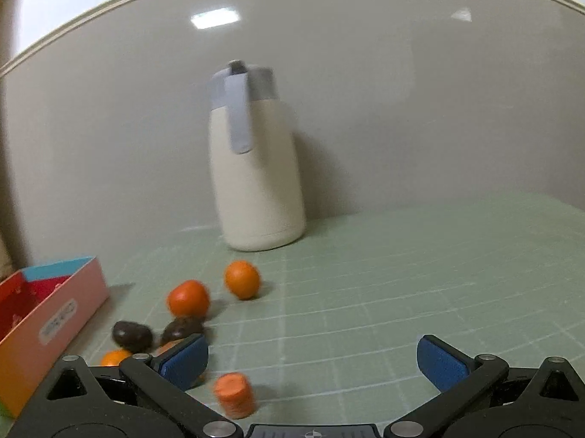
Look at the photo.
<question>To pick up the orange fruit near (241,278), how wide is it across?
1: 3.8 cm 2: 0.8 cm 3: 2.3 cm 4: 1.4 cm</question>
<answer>1</answer>
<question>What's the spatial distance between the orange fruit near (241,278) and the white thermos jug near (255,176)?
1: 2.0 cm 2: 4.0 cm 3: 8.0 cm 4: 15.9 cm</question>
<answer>4</answer>
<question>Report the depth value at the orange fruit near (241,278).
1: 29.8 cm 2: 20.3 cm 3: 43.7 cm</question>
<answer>1</answer>
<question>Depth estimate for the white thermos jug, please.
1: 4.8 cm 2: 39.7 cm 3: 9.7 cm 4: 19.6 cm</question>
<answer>2</answer>
